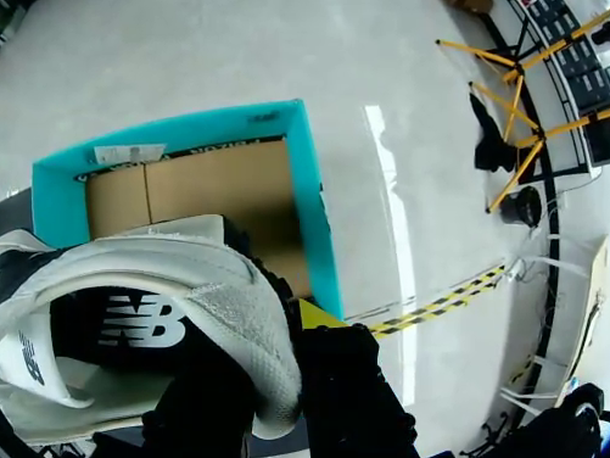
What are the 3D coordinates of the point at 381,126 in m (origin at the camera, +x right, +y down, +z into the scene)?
(0.432, -0.556, 1.297)

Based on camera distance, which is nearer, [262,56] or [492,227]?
[262,56]

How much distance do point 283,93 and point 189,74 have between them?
52.4 centimetres

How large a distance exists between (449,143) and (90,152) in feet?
5.68

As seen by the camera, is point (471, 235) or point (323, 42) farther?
point (471, 235)

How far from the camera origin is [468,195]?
56.15 inches

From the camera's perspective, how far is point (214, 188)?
1.317ft

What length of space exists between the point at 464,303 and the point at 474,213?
0.59 m

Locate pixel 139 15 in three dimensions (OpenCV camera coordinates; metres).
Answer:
(-1.076, -1.417, 0.993)

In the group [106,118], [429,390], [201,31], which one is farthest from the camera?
[429,390]

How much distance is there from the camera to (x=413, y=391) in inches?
54.71

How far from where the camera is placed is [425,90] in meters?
1.36

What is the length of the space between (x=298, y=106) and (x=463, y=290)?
165.2cm

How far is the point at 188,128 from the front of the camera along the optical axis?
282mm

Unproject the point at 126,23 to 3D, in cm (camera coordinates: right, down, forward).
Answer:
(-116.3, -135.3, 97.7)

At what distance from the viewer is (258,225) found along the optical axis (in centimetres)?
41.5

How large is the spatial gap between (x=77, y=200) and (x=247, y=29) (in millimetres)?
1383

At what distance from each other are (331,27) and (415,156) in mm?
952

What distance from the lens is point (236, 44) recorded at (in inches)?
44.62

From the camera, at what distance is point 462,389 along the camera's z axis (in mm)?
1493

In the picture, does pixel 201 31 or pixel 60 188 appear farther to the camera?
pixel 201 31

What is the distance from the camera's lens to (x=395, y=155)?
51.76 inches

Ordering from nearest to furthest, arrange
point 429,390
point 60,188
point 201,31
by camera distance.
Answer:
point 60,188, point 201,31, point 429,390
